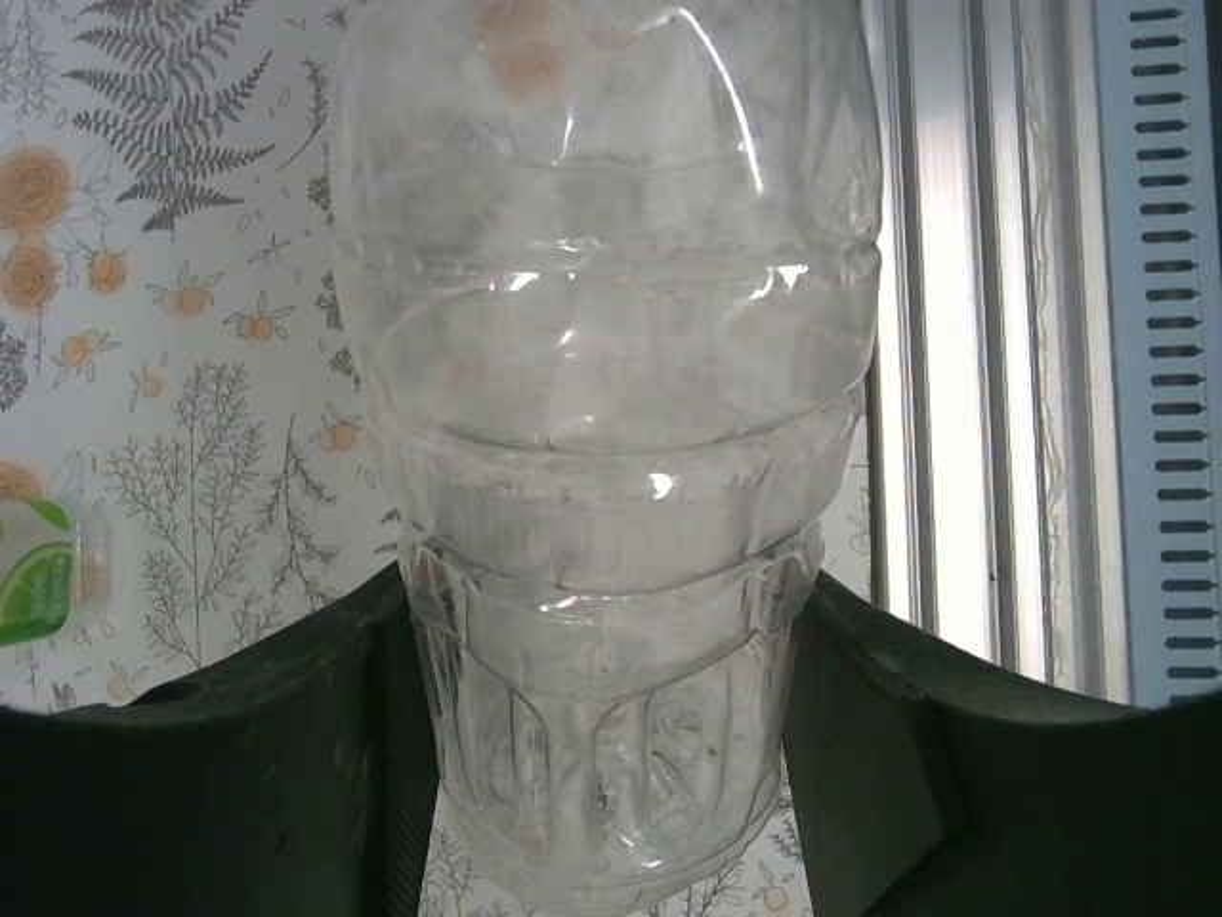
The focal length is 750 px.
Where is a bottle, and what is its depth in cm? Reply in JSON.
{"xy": [52, 539], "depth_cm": 29.5}
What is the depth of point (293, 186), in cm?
32.8
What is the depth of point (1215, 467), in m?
0.281
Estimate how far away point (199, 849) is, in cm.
6.0
